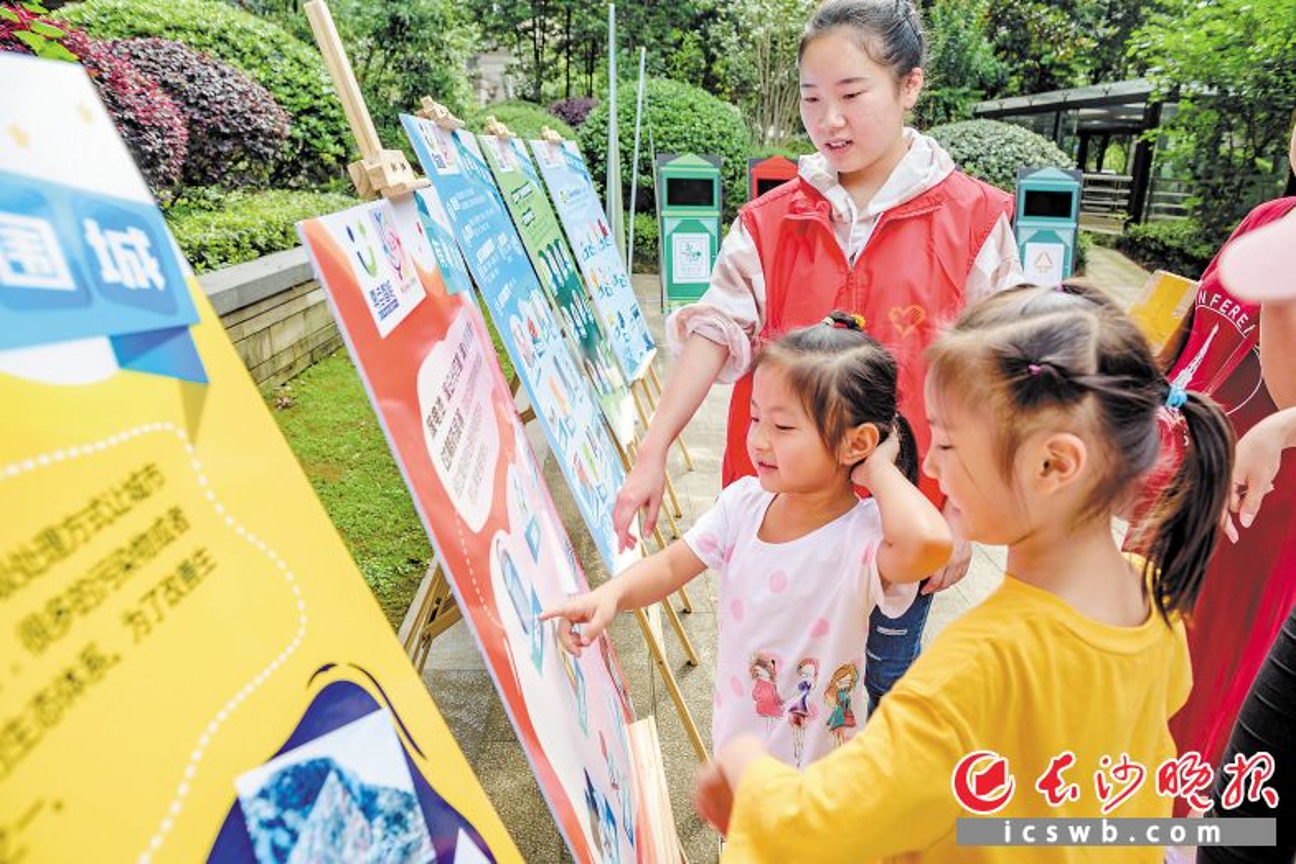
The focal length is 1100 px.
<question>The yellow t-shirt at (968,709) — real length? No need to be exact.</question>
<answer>49 cm</answer>
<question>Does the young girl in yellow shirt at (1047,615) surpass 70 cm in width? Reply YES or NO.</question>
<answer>NO</answer>
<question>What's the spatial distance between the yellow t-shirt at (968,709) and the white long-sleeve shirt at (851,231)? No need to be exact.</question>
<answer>90 cm</answer>
